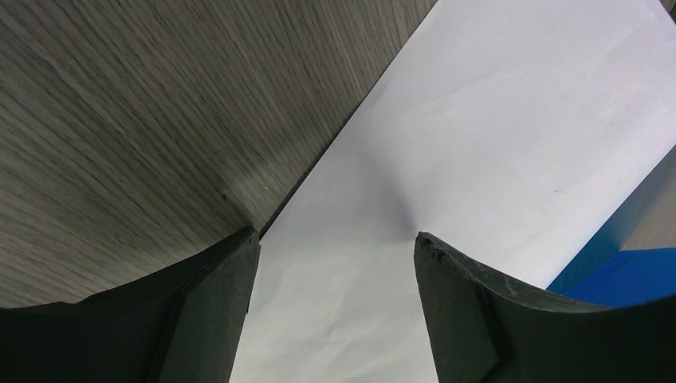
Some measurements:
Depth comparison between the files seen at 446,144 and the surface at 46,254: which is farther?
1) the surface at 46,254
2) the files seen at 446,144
2) the files seen at 446,144
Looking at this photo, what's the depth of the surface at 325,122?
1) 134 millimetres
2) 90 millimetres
1) 134 millimetres
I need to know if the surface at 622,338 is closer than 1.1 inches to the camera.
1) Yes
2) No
2) No
